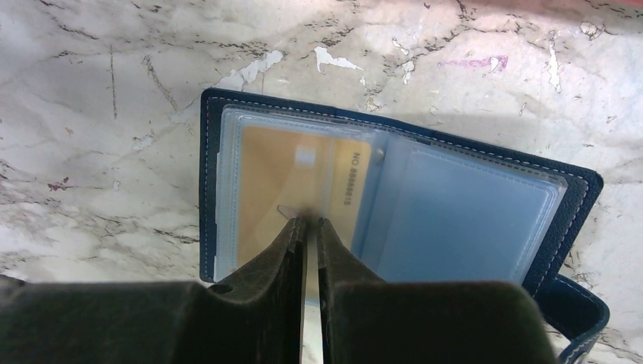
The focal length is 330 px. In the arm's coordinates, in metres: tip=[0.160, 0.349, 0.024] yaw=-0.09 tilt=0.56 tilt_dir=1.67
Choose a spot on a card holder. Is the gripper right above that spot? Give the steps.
Card holder: pixel (492, 202)
Going straight down, the gripper lands at: (316, 213)
Error right in the image ≈ 0.068 m
Error up in the image ≈ 0.022 m
Image right, in the arm's axes = (cos(yaw), sin(yaw)) = (cos(-0.09), sin(-0.09)) = (0.996, -0.090)
Image up, in the arm's axes = (-sin(yaw), cos(yaw)) = (0.090, 0.996)
Move = error right × image right + error up × image up = 0.068 × (0.996, -0.090) + 0.022 × (0.090, 0.996) = (0.070, 0.016) m
New position = tip + move = (0.160, 0.349) + (0.070, 0.016) = (0.230, 0.365) m
Distance to move = √(0.070² + 0.016²) = 0.072 m
Lined up (within 0.02 m)? 0.072 ≥ 0.02, so no
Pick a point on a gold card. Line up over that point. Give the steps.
Gold card: pixel (304, 170)
Going straight down, the gripper lands at: (316, 213)
Error right in the image ≈ -0.002 m
Error up in the image ≈ 0.026 m
Image right, in the arm's axes = (cos(yaw), sin(yaw)) = (cos(-0.09), sin(-0.09)) = (0.996, -0.090)
Image up, in the arm's axes = (-sin(yaw), cos(yaw)) = (0.090, 0.996)
Move = error right × image right + error up × image up = -0.002 × (0.996, -0.090) + 0.026 × (0.090, 0.996) = (0.000, 0.026) m
New position = tip + move = (0.160, 0.349) + (0.000, 0.026) = (0.160, 0.375) m
Distance to move = √(0.000² + 0.026²) = 0.026 m
Lined up to begin with (within 0.02 m)? 0.026 ≥ 0.02, so no
